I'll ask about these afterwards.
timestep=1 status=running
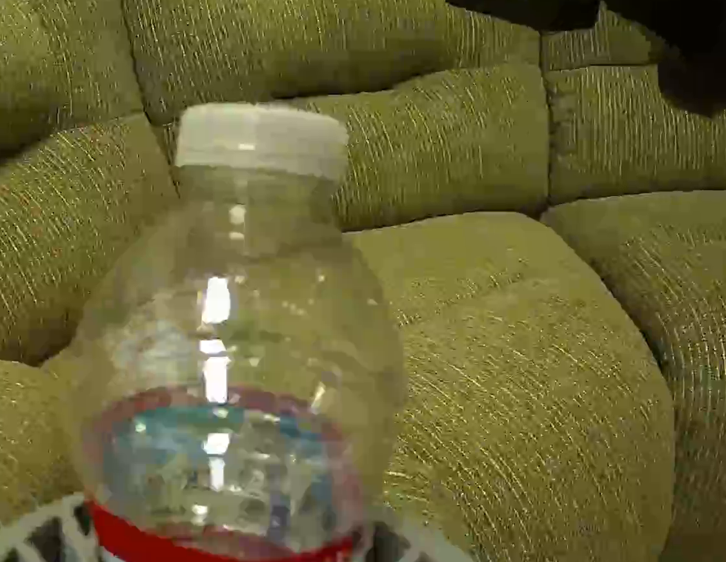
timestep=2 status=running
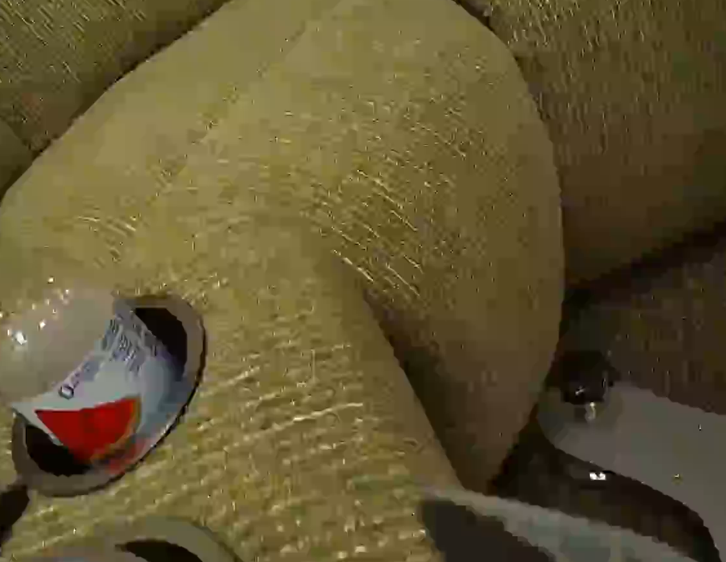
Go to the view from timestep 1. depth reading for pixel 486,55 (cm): 99
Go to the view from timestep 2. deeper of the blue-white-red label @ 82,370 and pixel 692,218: pixel 692,218
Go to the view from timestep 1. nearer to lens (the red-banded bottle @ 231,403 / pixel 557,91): red-banded bottle @ 231,403
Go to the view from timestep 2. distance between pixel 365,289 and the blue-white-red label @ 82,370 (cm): 23
